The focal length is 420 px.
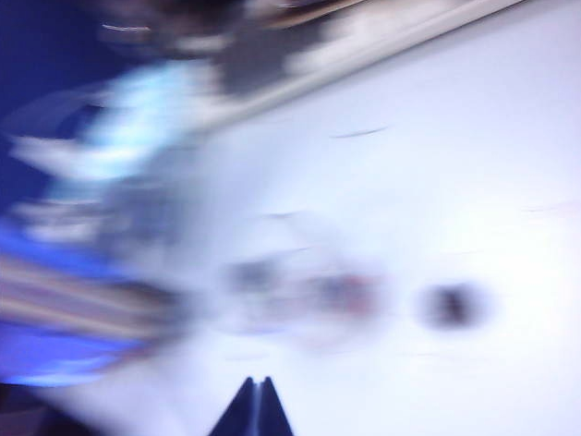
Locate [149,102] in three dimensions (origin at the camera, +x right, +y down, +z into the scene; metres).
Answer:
(-0.202, -0.165, 0.606)

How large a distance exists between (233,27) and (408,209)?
0.353 m

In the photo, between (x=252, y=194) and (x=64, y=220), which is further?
(x=64, y=220)

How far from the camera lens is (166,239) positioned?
49.2 cm

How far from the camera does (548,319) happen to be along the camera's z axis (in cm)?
23.6

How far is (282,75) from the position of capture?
1.439 feet

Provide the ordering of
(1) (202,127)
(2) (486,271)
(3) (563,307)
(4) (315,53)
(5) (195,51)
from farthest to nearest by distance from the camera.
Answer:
(5) (195,51) > (1) (202,127) > (4) (315,53) > (2) (486,271) > (3) (563,307)

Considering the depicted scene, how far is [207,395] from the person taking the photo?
36.3 centimetres

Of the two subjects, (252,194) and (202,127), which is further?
(202,127)

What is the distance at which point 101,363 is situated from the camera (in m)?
0.412

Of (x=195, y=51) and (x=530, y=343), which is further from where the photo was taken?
(x=195, y=51)

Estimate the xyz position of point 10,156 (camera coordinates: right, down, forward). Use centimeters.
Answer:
(-36.6, -8.0, 55.7)

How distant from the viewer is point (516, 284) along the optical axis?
0.252 m

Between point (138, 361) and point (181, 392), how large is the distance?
75mm

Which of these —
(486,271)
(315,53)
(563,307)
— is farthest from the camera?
(315,53)

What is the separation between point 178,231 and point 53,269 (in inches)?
6.77

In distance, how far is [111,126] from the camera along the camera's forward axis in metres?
0.639

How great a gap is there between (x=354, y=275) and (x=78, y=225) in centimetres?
36.9

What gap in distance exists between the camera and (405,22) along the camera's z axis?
35.7 centimetres

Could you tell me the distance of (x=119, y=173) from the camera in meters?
0.567

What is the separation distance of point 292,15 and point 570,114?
266mm

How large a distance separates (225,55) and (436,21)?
0.890 feet

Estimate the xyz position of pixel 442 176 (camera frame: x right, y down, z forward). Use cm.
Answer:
(11.4, -3.1, 31.3)
